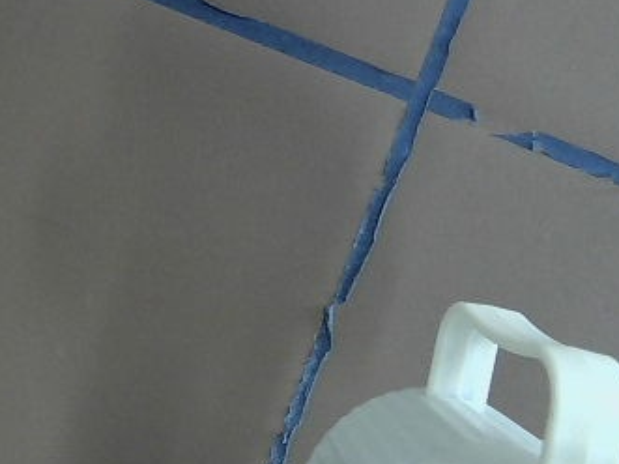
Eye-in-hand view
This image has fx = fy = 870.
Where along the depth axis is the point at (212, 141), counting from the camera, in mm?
394

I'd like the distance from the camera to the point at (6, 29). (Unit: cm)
37.5

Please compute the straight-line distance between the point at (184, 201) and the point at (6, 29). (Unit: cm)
10.9

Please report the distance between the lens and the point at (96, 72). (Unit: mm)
383

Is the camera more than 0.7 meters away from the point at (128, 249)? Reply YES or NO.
NO

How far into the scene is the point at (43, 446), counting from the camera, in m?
0.398

